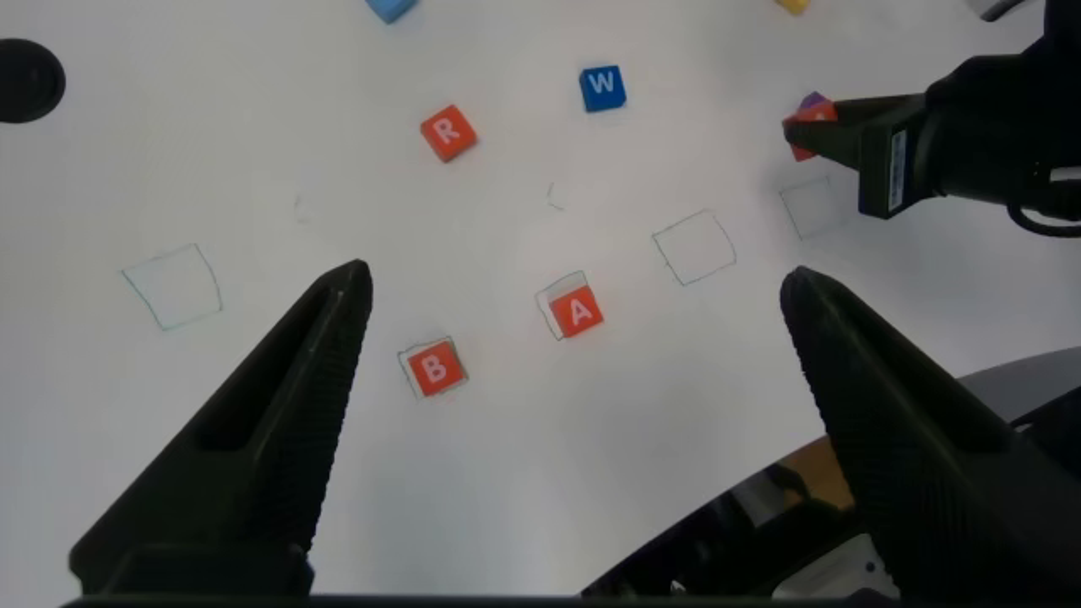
Tell me how wide the block at (448, 132) is.
=> 31 millimeters
